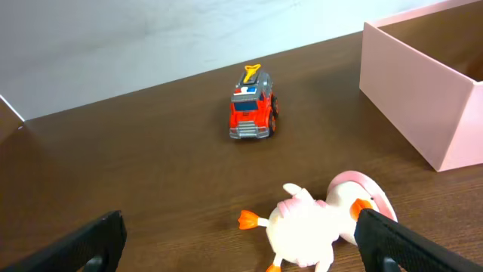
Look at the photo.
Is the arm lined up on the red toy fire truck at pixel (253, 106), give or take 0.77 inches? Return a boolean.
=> false
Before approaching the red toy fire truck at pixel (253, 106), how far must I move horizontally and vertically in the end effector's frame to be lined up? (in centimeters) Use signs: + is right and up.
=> (1.6, -3.4)
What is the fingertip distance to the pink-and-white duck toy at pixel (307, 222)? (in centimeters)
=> 11.5
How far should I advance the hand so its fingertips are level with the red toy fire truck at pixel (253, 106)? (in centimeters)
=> 23.7
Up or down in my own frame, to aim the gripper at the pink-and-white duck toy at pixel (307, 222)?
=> down
